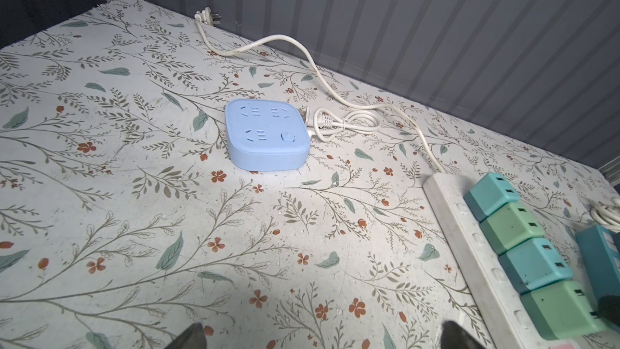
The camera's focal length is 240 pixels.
> A cursor meant for the blue square socket block located at (268, 135) was placed on the green plug by mistake. Which direction, as seen in this photo, corrects it: right or left?
left
> If the blue square socket block located at (268, 135) drifted to the right in the image and the green plug didn't move, would the two get closer horizontally?
yes
